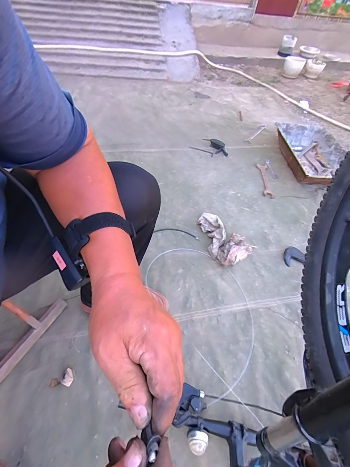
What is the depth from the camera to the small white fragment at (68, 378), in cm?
58.3
